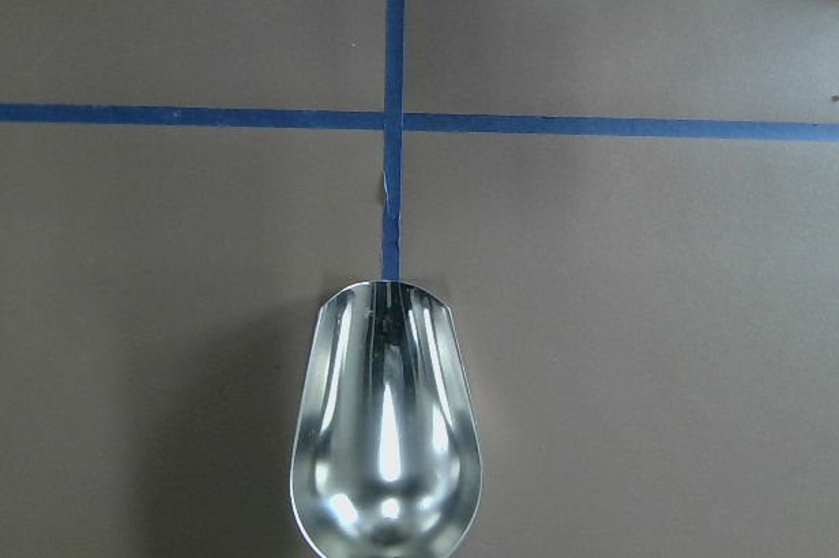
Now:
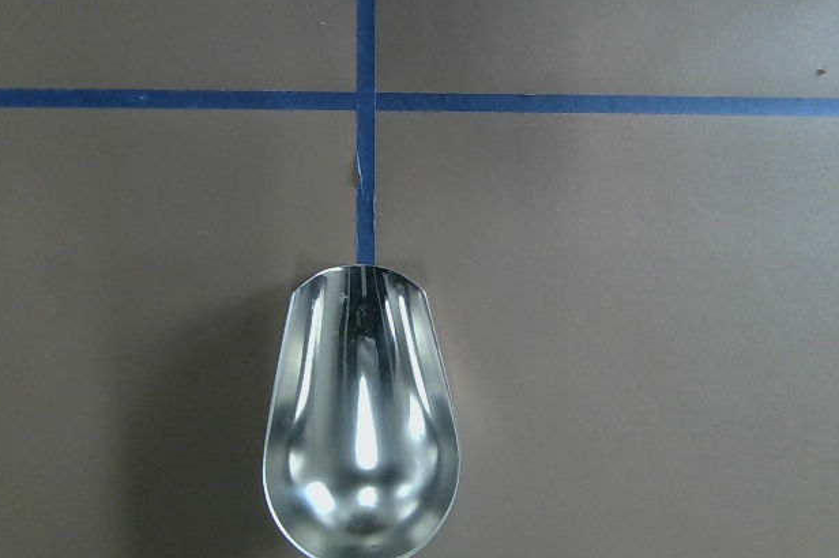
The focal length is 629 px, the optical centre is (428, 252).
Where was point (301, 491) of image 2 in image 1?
[326, 503]
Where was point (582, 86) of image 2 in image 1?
[603, 109]
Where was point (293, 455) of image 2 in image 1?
[319, 466]
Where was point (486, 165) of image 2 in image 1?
[509, 185]
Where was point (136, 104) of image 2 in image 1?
[170, 120]
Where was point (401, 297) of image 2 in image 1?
[425, 312]
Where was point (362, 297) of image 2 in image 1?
[387, 308]
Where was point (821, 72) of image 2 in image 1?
[836, 99]
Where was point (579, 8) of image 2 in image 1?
[602, 34]
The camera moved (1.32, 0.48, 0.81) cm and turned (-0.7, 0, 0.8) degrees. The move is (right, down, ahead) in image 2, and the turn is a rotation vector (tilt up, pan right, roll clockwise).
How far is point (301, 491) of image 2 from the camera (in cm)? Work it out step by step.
Same point in image 1: (326, 503)
Lens distortion: small
With the camera's turn undone = (326, 503) rotated by (0.7, 0, -0.8) degrees = (330, 496)
Parallax in x = 330 − 301 = 29 px
Pixels from centre = 330 − 428 = -98 px
Depth = (focal length × move right − pixels from centre × move ahead) / parallax = (629 × 1.32 − (-98) × 0.81) / 29 = (830.28 − (-79.38)) / 29 = 909.66 / 29 = 31.4 cm
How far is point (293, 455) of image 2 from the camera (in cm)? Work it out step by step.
Same point in image 1: (319, 466)
Lens distortion: small
With the camera's turn undone = (319, 466) rotated by (0.7, 0, -0.8) degrees = (322, 459)
Parallax in x = 322 − 293 = 29 px
Pixels from centre = 322 − 428 = -106 px
Depth = (focal length × move right − pixels from centre × move ahead) / parallax = (629 × 1.32 − (-106) × 0.81) / 29 = (830.28 − (-85.86)) / 29 = 916.14 / 29 = 31.6 cm
